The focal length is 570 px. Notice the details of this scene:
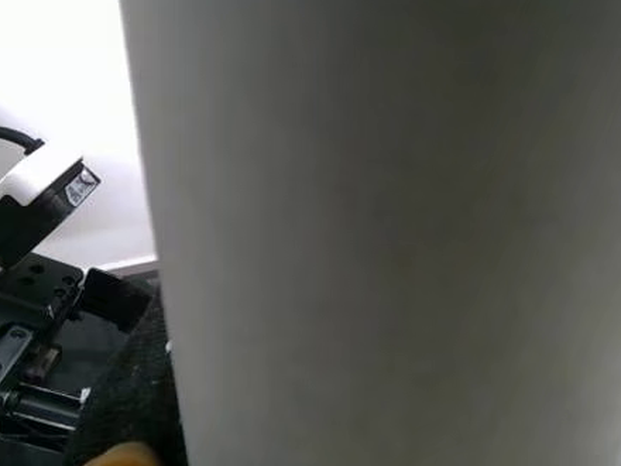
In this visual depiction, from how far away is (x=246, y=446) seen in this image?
0.062m

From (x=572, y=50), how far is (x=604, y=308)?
2.3cm

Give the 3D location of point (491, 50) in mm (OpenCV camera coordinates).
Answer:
(13, -14, 42)

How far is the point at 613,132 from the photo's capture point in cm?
4.5

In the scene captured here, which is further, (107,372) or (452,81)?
(107,372)

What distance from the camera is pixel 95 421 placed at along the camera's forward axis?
2.63 inches

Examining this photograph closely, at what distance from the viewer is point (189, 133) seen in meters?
0.051

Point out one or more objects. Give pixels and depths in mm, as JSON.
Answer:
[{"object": "leg", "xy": [431, 206], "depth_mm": 47}]

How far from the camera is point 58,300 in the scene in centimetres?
23.5

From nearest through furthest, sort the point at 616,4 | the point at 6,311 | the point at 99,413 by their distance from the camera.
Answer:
the point at 616,4, the point at 99,413, the point at 6,311

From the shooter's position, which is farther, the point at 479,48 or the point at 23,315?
the point at 23,315

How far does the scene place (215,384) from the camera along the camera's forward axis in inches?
2.42

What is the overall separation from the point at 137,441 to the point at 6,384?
0.566ft

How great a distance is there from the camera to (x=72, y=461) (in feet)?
0.211

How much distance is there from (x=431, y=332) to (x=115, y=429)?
39mm

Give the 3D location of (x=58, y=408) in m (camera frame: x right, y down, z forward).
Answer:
(-0.094, 0.066, 0.213)

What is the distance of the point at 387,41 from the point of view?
0.042m

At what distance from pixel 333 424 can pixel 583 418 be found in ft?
0.080
